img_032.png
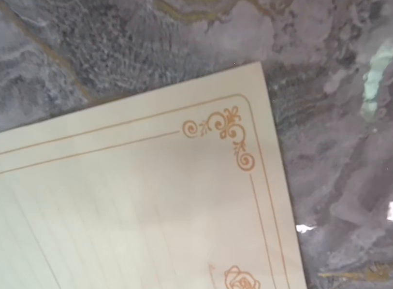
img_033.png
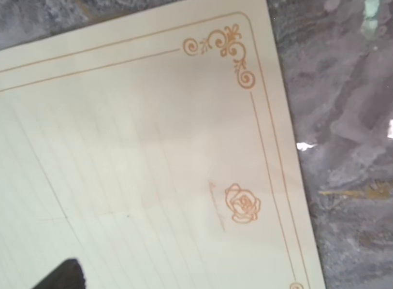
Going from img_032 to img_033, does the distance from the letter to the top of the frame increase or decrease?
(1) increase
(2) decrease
2

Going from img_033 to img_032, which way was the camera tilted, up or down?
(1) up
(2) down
1

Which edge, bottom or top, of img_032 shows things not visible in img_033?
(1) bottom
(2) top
2

